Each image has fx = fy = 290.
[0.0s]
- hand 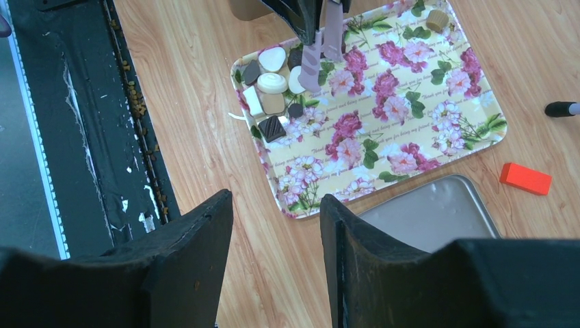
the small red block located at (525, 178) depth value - 34.8 cm
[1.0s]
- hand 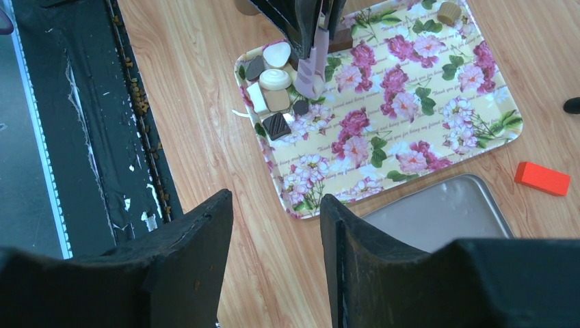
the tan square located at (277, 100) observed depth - 35.3 cm
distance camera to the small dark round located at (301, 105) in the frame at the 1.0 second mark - 35.3 cm
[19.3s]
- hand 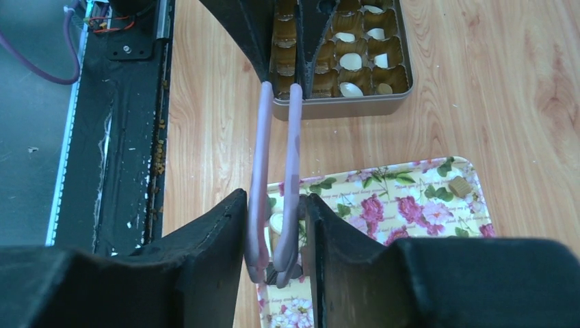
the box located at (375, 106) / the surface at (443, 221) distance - 17.0 cm
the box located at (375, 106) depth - 38.3 cm
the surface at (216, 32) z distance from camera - 45.2 cm
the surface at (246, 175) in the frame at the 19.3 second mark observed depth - 39.8 cm
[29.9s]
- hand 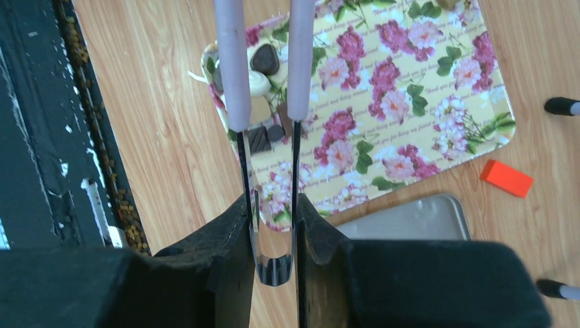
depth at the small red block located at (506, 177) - 32.4 cm
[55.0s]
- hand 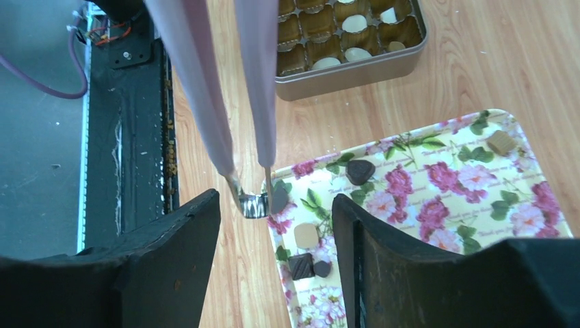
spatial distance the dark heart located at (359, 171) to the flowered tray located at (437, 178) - 8.8 cm
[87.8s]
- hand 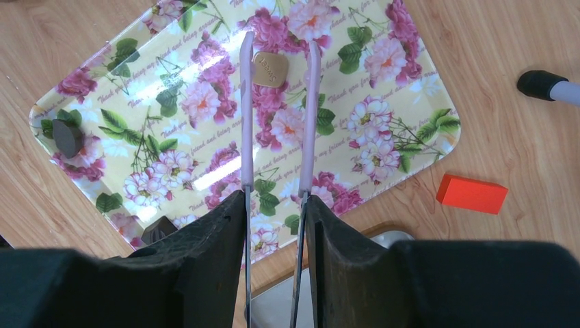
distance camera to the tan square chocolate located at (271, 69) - 22.7 cm
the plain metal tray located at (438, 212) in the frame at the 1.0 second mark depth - 34.1 cm
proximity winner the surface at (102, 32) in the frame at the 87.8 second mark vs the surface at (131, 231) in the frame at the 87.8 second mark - the surface at (102, 32) in the frame at the 87.8 second mark
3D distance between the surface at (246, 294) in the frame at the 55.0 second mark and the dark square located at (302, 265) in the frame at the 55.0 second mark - 7.9 cm
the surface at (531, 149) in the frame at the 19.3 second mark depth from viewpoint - 39.4 cm
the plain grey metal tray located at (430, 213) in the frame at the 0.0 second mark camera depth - 35.4 cm
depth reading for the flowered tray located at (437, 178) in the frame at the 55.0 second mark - 33.1 cm
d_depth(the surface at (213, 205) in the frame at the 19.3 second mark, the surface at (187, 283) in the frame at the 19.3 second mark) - 32.4 cm
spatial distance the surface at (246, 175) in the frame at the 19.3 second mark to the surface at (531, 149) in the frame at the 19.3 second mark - 38.7 cm
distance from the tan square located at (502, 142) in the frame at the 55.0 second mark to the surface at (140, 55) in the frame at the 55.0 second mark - 48.7 cm
